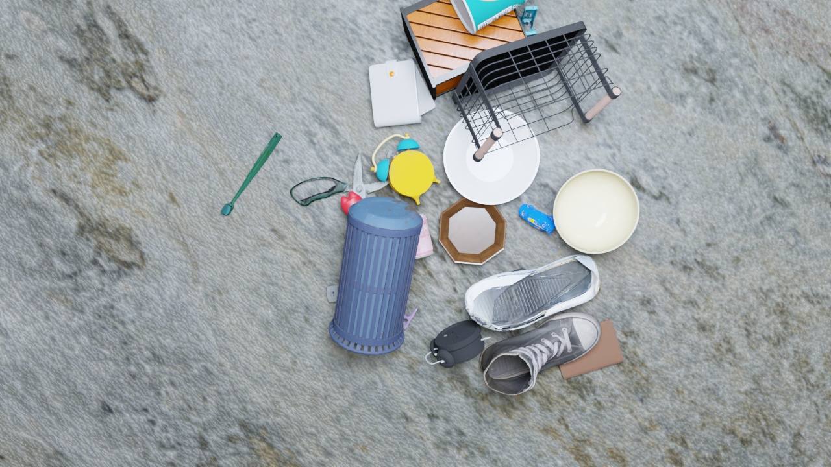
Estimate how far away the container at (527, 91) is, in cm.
99.6
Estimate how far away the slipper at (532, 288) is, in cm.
110.9
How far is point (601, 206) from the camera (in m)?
1.046
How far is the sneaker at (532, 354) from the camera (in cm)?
108.0
